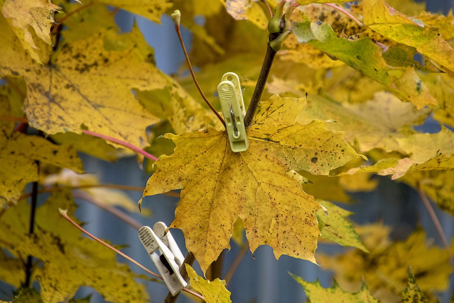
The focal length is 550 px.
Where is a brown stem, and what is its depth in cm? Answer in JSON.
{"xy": [31, 230], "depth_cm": 56.9}
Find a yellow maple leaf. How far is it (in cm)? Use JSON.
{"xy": [250, 182], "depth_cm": 43.6}
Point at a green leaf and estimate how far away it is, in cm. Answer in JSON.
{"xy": [365, 61], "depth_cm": 41.6}
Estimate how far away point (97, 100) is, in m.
0.537
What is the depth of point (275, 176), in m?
0.433
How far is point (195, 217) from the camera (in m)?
0.426
